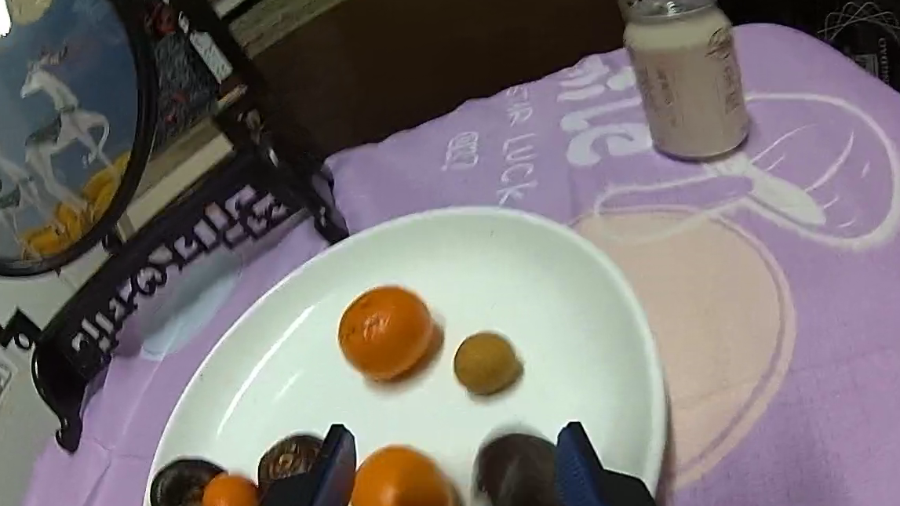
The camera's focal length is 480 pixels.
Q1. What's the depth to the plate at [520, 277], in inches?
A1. 8.8

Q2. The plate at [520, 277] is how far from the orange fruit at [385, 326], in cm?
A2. 6.6

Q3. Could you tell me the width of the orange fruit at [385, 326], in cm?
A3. 4.4

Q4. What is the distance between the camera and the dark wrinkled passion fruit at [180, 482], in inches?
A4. 7.6

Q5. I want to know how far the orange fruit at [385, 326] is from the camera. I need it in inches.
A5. 8.3

